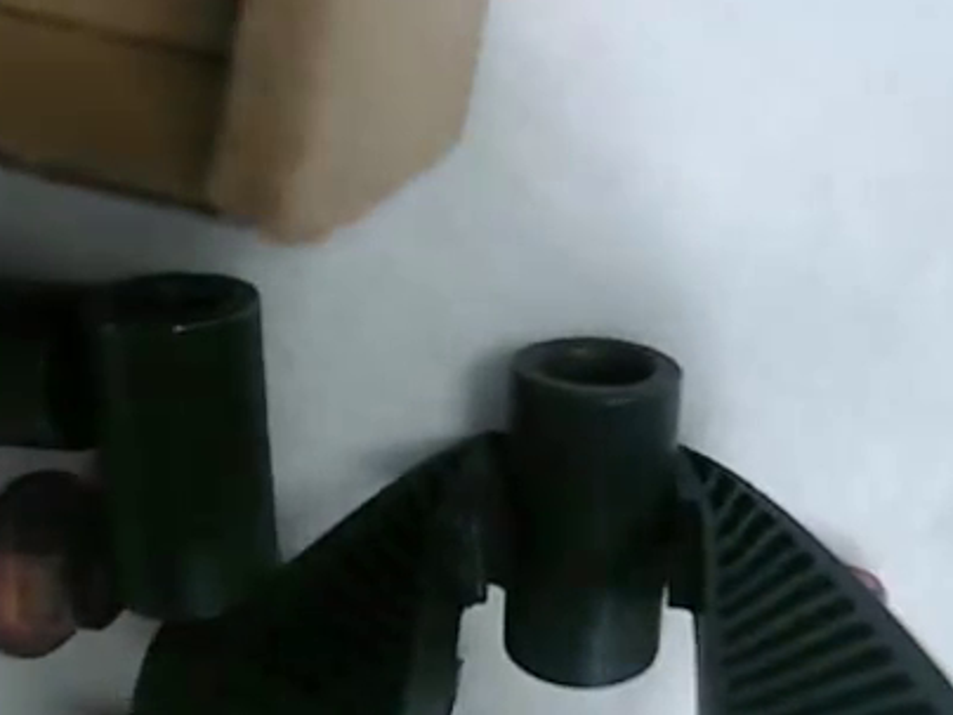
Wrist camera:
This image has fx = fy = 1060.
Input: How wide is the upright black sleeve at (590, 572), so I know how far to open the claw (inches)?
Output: 0.8 inches
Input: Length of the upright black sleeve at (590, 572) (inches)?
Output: 1.7 inches
